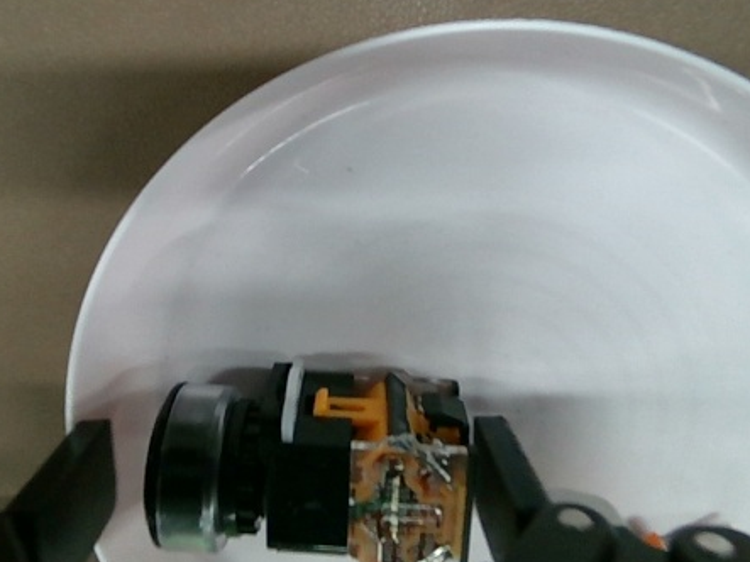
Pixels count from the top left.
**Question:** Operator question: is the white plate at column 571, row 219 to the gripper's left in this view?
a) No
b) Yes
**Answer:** a

